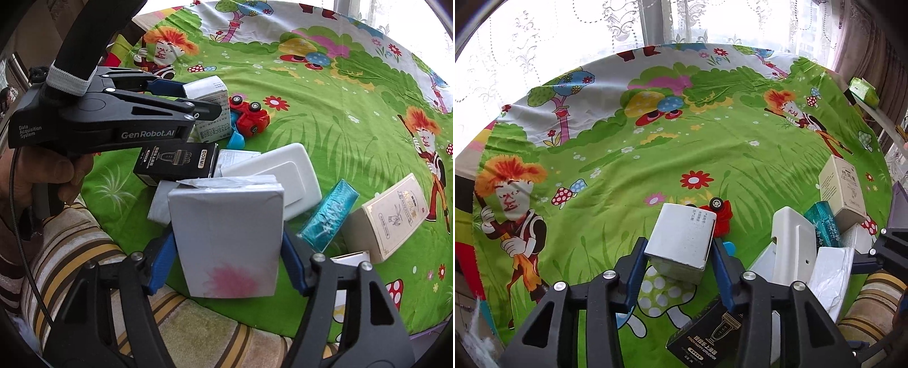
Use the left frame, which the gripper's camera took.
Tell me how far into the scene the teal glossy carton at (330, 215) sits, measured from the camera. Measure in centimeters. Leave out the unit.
12.3
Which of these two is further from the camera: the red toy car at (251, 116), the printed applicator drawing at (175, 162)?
red toy car
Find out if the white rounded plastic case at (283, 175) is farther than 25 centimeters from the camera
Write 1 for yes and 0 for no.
0
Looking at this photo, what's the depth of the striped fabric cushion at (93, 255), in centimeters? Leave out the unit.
11.7
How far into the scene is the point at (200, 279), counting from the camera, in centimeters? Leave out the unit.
10.5
